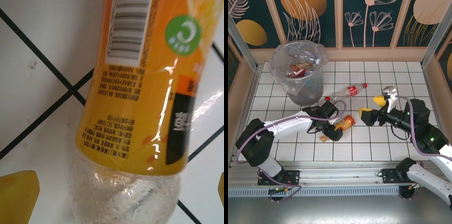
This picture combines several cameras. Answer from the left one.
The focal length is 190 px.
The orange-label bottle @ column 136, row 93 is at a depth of 7.4 centimetres.
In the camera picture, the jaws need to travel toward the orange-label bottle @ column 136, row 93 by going up.
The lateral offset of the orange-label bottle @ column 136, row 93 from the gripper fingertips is 0.3 centimetres right.
